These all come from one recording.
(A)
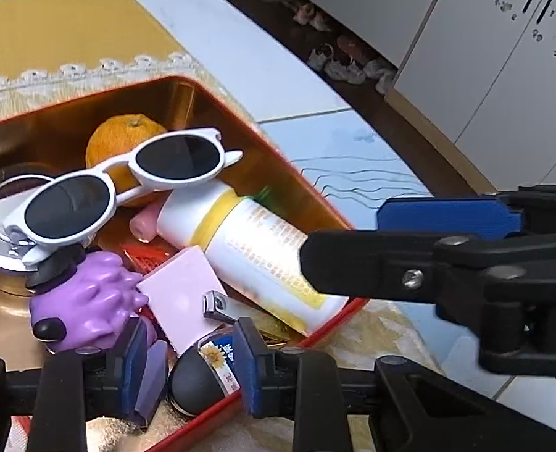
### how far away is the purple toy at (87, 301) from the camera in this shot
around 0.175 m

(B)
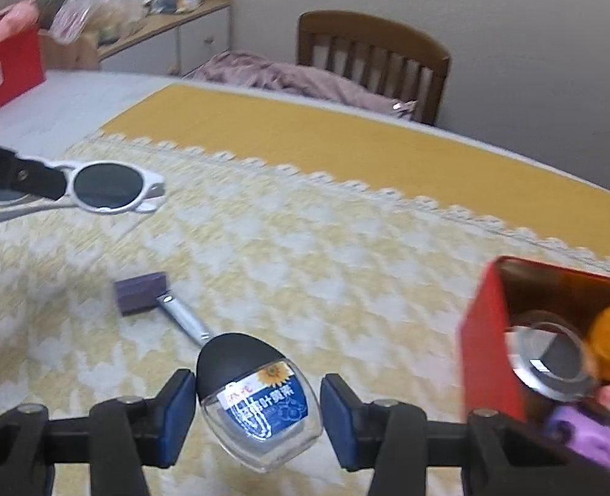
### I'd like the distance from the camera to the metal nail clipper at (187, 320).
around 0.291 m

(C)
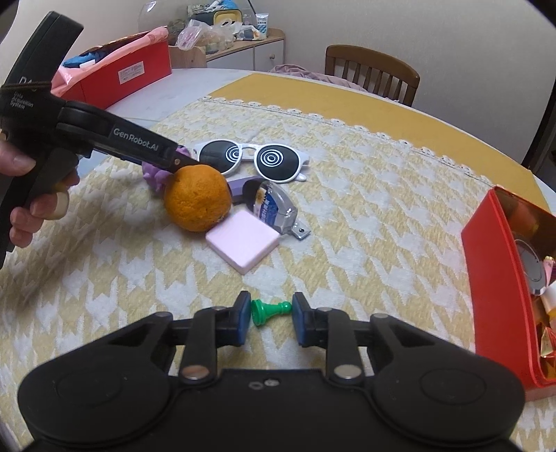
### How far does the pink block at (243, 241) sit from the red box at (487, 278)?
around 0.203 m

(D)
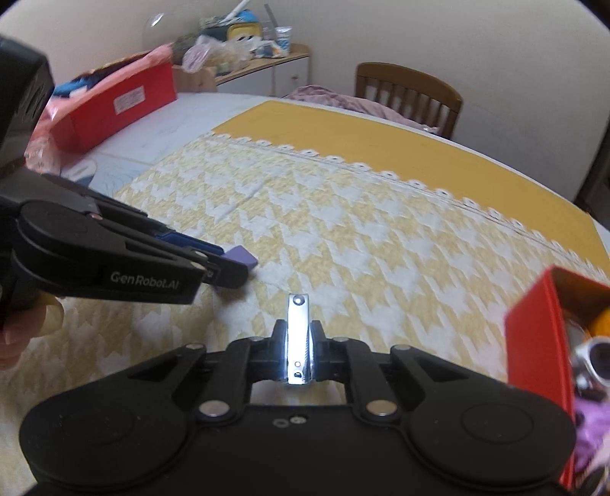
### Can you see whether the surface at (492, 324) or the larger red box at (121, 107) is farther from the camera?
the larger red box at (121, 107)

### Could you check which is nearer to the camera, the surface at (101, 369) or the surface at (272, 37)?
the surface at (101, 369)

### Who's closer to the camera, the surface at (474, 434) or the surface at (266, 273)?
the surface at (474, 434)

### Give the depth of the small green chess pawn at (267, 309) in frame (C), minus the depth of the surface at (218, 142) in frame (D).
-0.222 m

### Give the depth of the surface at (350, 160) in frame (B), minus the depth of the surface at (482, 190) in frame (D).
0.174 m

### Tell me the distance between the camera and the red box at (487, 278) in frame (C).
around 0.156 m

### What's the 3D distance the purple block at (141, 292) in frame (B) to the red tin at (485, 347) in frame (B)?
around 0.222 m

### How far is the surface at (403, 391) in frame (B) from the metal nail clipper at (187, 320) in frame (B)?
around 0.146 m

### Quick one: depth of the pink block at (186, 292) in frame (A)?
around 0.217 m

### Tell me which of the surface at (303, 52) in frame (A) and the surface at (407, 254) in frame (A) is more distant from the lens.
the surface at (303, 52) in frame (A)

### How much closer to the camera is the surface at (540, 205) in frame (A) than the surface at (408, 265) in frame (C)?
0.044 m

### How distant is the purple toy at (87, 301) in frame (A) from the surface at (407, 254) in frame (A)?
around 0.126 m

